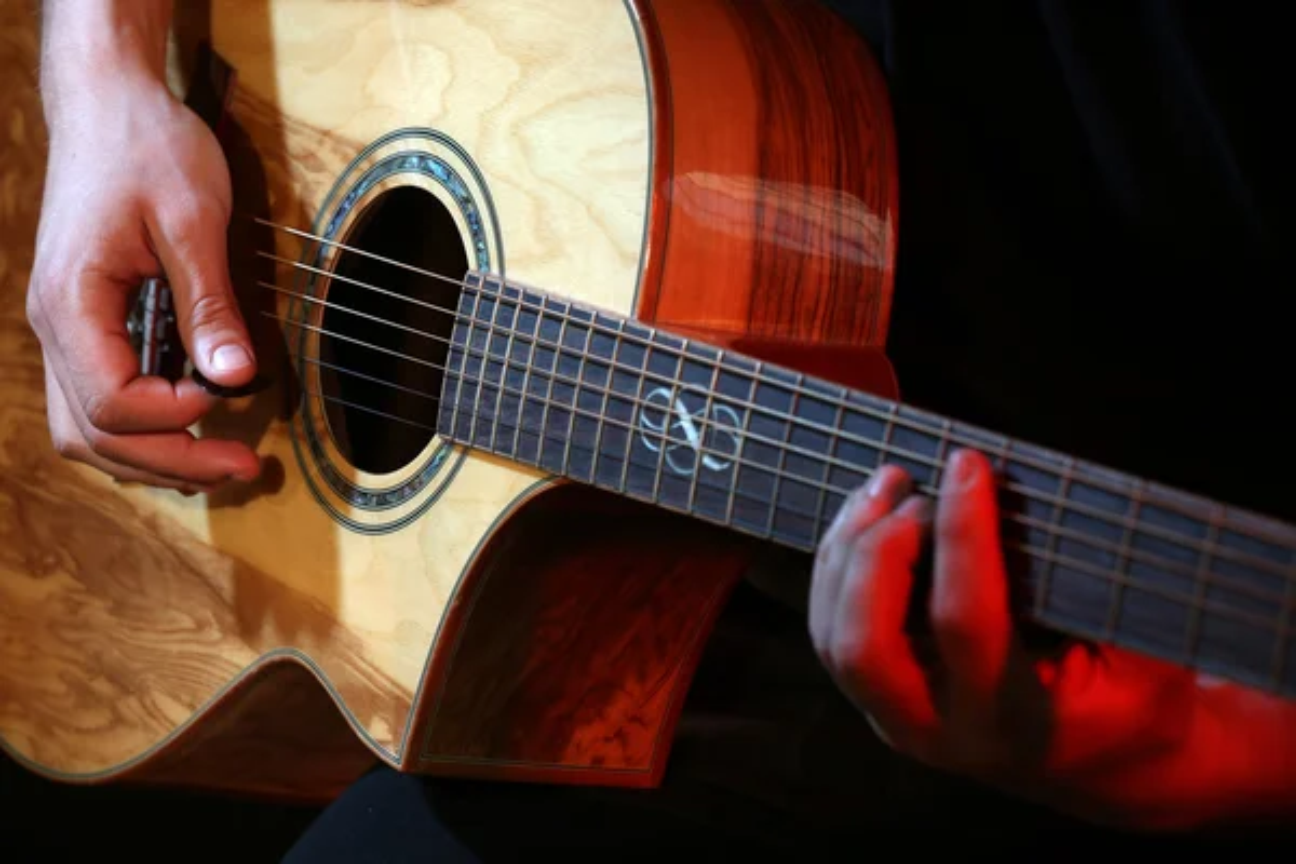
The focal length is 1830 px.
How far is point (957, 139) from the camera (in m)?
0.593
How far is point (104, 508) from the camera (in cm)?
71.6
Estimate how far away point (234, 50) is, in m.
0.679
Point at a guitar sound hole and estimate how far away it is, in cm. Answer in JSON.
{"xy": [420, 340], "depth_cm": 62.9}
